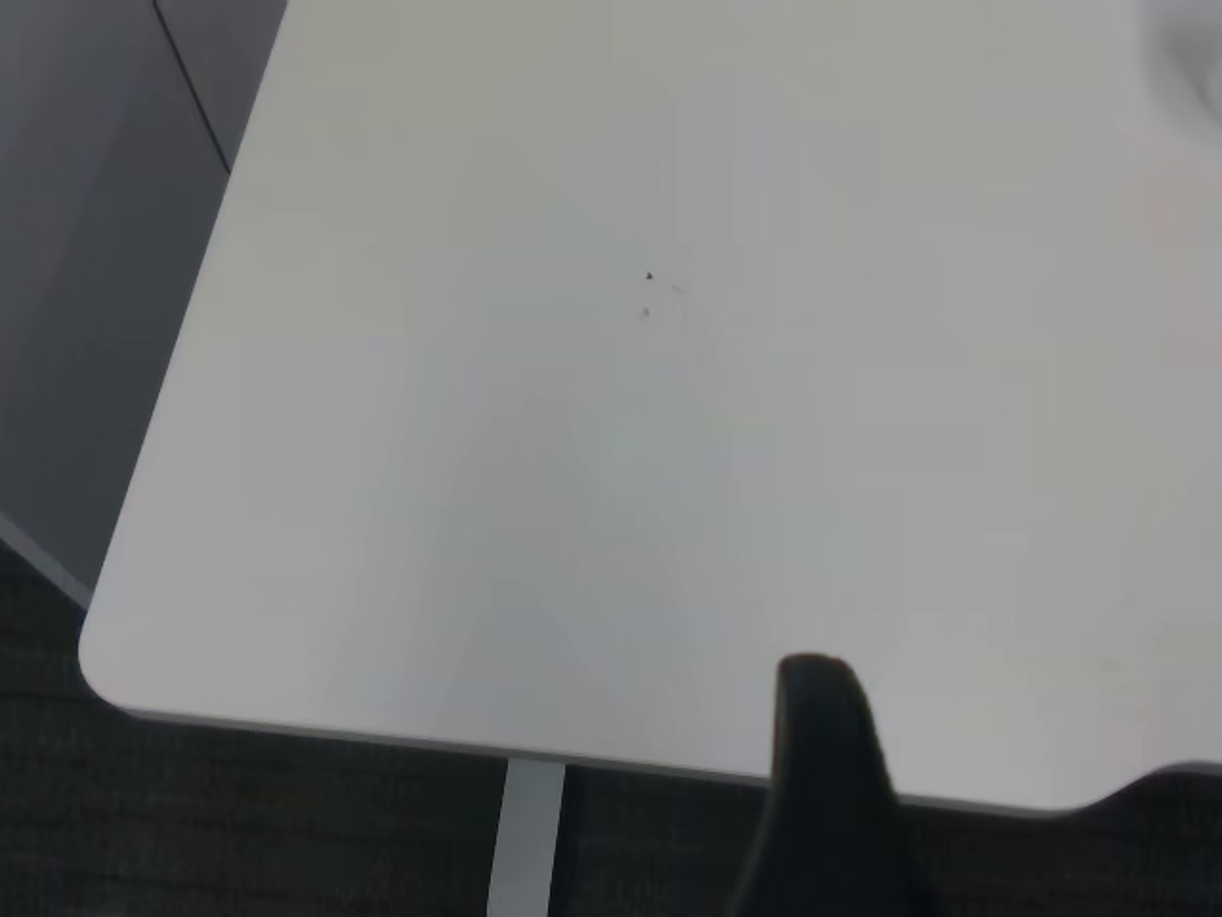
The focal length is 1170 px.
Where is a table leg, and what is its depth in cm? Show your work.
Pixel: (520, 889)
Opposite edges: (497, 836), (554, 844)
Size in the image = sqrt((554 - 497)^2 + (844 - 836)^2) = 58 px
True size: about 6.0 cm
Depth = focal length * true size / size in the image = 1170 * 6.0 / 58 = 121.0 cm
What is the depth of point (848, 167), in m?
0.590
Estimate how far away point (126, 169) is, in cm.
97.3
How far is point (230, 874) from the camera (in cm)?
128.0
